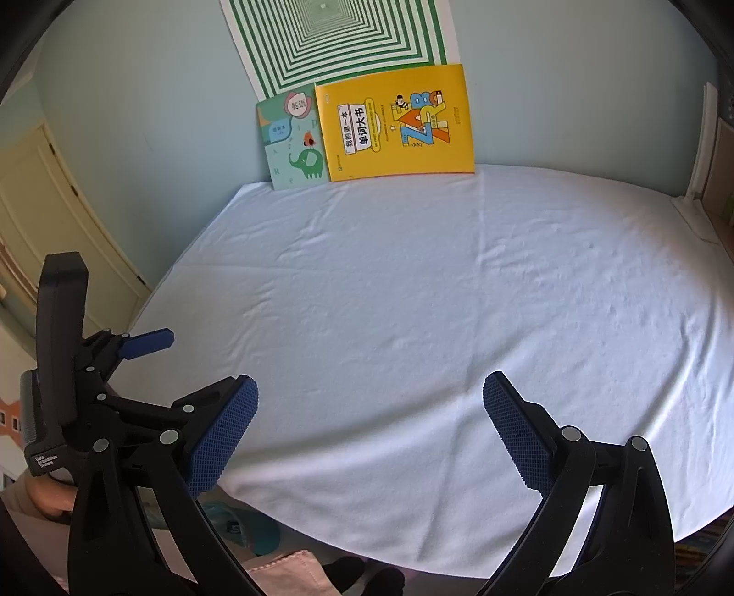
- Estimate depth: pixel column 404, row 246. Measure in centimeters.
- 40cm
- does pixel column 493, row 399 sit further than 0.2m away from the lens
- no
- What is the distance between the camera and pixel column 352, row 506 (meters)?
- 0.20m
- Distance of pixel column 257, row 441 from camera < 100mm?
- no
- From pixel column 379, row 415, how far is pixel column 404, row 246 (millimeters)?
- 242mm
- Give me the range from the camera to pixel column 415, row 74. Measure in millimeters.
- 421mm
